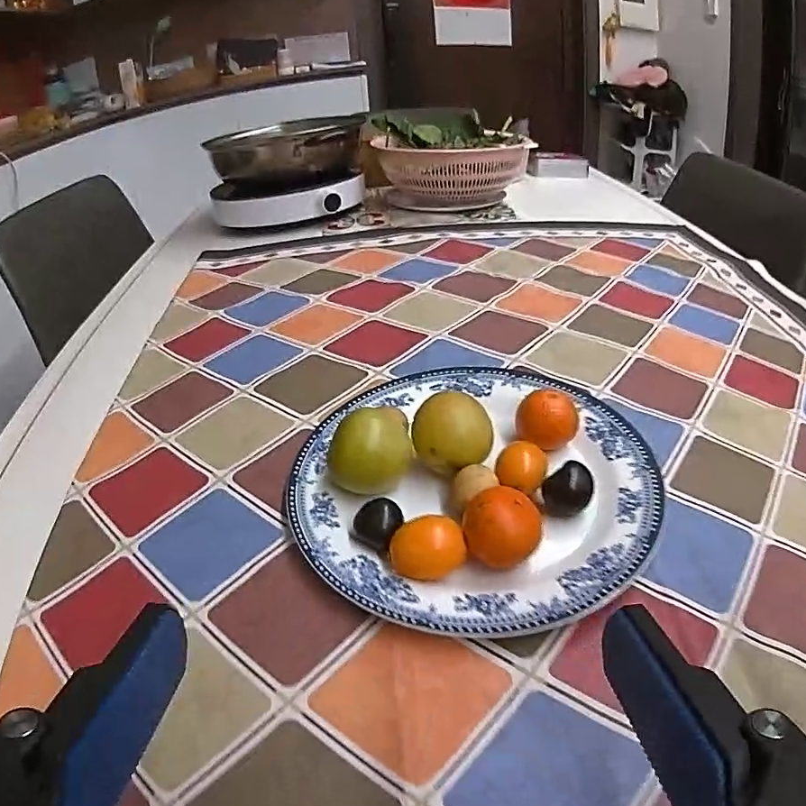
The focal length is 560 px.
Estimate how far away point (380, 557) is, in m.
0.284
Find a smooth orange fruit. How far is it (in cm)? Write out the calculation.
Position in the image: (502, 522)
Edges: (502, 486), (502, 568)
Apparent span = 568 − 486 = 82 px
Actual span ≈ 4.1 cm
Depth = focal length × actual span ÷ apparent span = 560 × 4.1 ÷ 82 = 28.0 cm
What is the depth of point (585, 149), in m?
2.051
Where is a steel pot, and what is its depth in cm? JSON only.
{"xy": [302, 151], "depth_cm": 69.6}
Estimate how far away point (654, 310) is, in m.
0.504
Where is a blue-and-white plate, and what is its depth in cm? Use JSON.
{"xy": [588, 559], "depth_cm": 27.0}
